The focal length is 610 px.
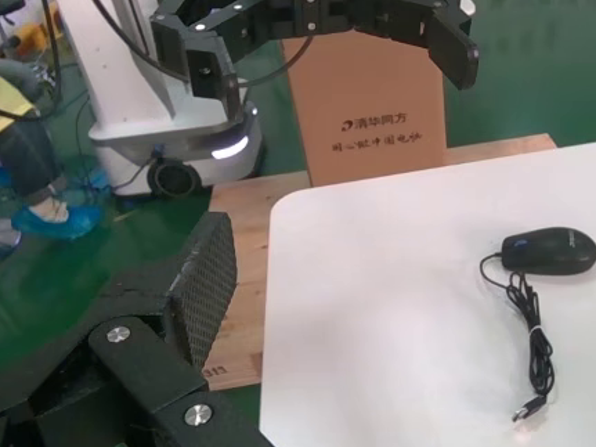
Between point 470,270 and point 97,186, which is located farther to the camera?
point 97,186

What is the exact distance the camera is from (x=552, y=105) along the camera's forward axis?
224.1 centimetres

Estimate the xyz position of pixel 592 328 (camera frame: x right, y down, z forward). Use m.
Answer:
(0.296, 0.107, 0.574)

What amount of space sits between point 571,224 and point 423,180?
0.21 meters

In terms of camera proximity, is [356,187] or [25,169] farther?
[25,169]

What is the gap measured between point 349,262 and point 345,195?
0.14 metres

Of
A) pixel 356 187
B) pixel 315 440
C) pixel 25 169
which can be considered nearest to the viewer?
pixel 315 440

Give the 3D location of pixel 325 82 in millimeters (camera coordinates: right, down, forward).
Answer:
(75, -364, 1549)

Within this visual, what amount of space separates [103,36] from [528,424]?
1957mm

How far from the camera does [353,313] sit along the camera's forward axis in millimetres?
650

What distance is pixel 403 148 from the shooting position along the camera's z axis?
1671mm

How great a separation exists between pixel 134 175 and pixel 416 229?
6.101ft

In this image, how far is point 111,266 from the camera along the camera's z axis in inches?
90.45

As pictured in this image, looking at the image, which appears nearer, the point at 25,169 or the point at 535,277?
the point at 535,277

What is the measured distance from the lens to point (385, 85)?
5.081ft

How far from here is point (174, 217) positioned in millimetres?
2484

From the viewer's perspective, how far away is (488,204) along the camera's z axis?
0.76 meters

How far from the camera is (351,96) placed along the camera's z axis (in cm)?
157.0

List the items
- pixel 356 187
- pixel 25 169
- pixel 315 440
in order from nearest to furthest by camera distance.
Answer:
1. pixel 315 440
2. pixel 356 187
3. pixel 25 169

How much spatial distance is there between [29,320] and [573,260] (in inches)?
75.74

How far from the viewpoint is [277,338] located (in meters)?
0.64

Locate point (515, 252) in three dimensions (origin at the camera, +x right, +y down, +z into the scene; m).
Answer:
(0.244, 0.033, 0.652)

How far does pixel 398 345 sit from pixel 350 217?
224 mm
